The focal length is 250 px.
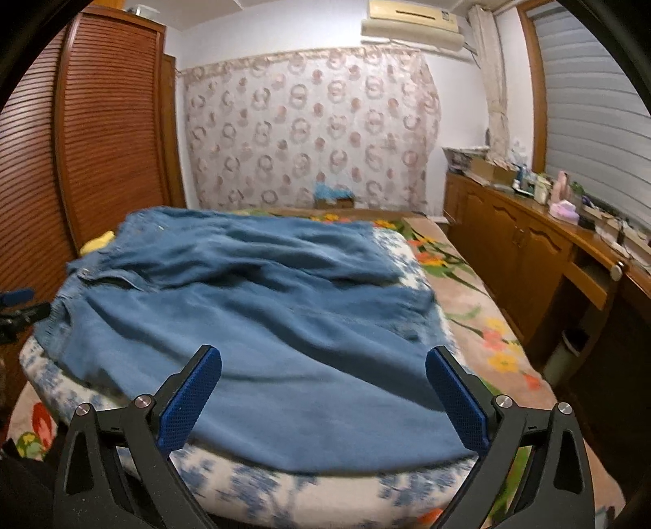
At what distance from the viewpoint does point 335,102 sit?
1639mm

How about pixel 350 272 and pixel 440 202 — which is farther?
pixel 440 202

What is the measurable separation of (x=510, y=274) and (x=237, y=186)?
2.126 m

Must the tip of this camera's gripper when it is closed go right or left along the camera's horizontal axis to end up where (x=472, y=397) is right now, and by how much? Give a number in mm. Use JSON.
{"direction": "right", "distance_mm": 51}

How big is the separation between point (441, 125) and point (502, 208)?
972mm

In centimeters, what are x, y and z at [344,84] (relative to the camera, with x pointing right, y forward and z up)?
(15.1, 155.2, 150.3)

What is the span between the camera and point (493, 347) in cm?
48.8

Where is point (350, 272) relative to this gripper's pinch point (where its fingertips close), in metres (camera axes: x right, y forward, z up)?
(0.035, 0.221, 0.045)

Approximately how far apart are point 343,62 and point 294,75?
401 mm

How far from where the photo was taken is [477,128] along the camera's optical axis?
1.552 meters

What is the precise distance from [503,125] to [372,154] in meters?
1.088

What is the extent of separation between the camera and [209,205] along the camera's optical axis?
2.138 metres

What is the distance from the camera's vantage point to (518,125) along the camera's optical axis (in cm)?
114.3

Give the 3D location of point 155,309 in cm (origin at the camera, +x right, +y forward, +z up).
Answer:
(-21.6, 27.3, -3.9)

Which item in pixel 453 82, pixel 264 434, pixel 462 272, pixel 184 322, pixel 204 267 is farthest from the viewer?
pixel 453 82

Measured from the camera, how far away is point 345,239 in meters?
0.417

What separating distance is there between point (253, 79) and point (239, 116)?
0.352 meters

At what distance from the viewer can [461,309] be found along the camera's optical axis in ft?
2.044

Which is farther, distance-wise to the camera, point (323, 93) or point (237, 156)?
point (237, 156)

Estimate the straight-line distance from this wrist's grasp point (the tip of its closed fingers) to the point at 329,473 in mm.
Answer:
117

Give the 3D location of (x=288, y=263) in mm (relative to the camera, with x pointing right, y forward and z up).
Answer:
(-51, 361, 22)

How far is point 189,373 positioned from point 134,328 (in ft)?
0.719

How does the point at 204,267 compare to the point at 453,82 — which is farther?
the point at 453,82

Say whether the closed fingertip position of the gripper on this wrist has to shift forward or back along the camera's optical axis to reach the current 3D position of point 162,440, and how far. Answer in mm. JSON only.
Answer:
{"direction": "back", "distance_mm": 74}

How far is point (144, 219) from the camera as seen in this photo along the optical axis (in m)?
0.473

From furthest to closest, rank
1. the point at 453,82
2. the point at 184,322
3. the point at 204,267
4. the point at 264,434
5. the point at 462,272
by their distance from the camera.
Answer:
the point at 453,82 → the point at 462,272 → the point at 204,267 → the point at 184,322 → the point at 264,434

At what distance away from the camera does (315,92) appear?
5.262ft
